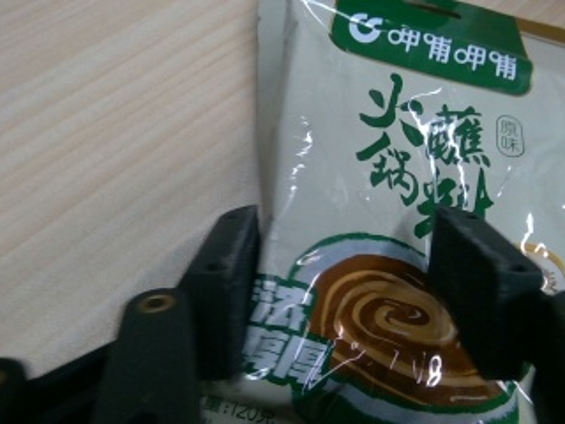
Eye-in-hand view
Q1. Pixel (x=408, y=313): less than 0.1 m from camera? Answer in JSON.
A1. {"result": true}

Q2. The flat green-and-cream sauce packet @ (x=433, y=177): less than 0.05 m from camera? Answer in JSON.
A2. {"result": false}

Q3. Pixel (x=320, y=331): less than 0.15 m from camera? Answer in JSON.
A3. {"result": true}

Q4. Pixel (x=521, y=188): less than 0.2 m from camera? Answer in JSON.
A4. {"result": true}

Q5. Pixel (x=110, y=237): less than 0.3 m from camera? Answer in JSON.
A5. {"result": true}

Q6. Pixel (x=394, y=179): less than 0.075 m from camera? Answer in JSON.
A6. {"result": false}

